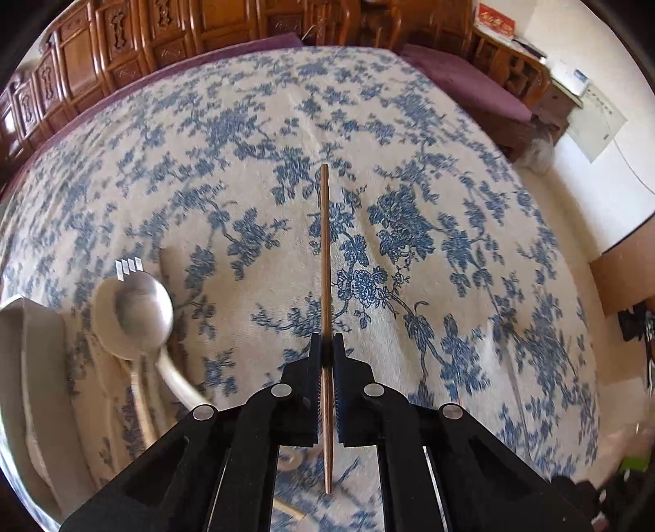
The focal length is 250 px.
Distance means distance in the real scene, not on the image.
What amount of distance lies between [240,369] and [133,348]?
7.5 centimetres

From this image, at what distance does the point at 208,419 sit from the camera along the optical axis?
6.3 centimetres

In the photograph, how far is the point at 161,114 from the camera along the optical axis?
24.1 cm

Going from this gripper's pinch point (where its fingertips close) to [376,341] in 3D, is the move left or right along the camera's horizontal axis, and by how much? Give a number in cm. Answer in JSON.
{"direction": "right", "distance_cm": 3.1}

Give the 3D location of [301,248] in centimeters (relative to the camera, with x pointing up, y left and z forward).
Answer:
(2.1, 1.8, 17.2)

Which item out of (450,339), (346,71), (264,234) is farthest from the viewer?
(346,71)

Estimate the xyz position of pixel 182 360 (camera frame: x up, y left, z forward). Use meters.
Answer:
(-0.053, 0.093, 0.138)

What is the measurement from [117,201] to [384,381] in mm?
291

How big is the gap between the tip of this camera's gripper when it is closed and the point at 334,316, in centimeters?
2.8

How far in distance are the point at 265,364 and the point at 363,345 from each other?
61 mm

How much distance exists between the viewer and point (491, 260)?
0.588 feet

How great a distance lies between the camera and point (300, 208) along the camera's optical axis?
0.603ft

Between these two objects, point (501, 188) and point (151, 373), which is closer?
point (151, 373)

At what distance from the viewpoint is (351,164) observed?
205mm

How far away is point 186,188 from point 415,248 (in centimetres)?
19.9

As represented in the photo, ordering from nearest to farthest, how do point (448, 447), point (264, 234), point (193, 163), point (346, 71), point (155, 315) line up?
point (448, 447)
point (155, 315)
point (264, 234)
point (193, 163)
point (346, 71)

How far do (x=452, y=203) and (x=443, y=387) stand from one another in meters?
0.153

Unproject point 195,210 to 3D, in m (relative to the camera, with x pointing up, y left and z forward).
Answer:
(0.055, 0.107, 0.180)

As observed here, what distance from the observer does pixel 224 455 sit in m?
0.061

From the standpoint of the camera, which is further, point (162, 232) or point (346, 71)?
point (346, 71)

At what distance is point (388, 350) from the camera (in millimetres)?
149

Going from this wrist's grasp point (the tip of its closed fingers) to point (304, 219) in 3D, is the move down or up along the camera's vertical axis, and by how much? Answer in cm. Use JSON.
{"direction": "up", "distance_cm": 7.8}

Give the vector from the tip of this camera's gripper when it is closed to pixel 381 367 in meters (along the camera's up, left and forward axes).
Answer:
(-0.020, -0.034, 0.015)

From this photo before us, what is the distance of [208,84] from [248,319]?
374 mm

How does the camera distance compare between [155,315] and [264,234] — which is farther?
[264,234]

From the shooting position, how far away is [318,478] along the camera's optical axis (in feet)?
0.384

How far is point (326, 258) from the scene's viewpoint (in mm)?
146
